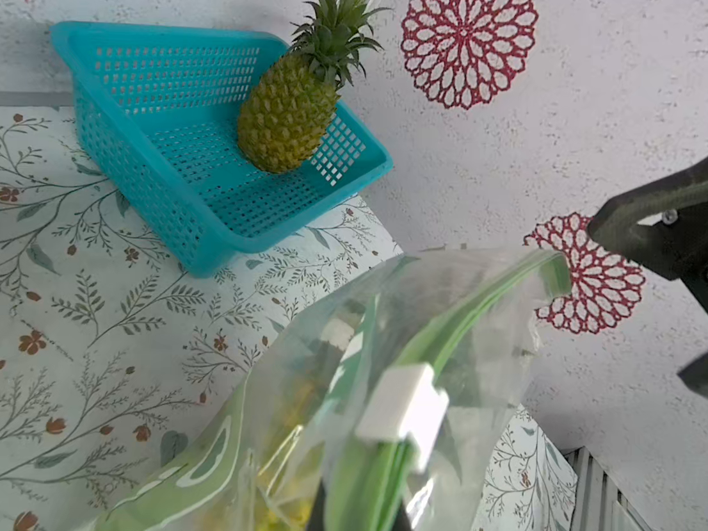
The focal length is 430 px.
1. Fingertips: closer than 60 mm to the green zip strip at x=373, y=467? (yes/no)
yes
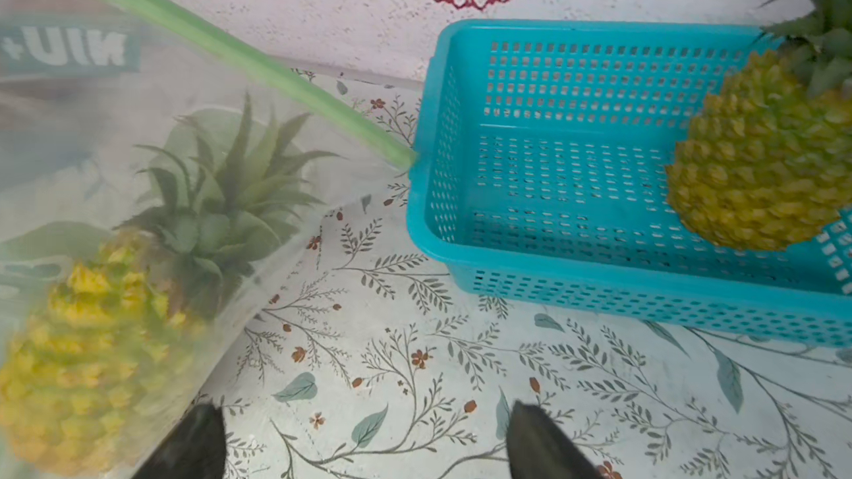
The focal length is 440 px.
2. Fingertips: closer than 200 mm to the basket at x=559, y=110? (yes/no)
no
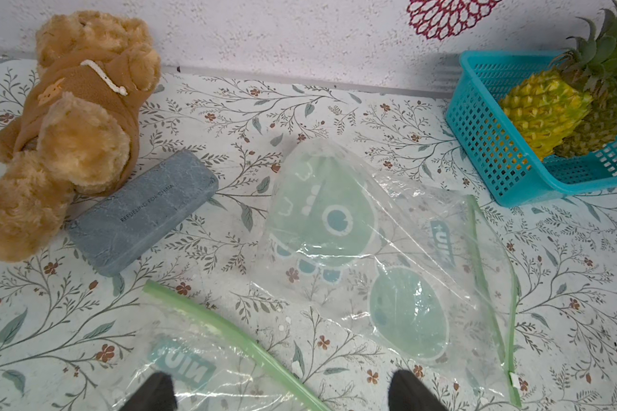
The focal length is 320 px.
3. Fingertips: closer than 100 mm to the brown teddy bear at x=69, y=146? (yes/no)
no
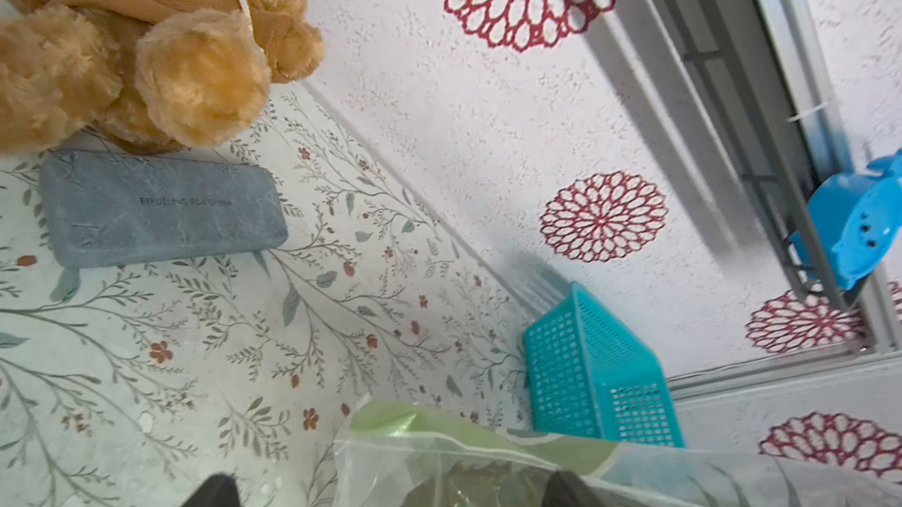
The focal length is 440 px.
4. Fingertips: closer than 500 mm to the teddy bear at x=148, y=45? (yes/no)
yes
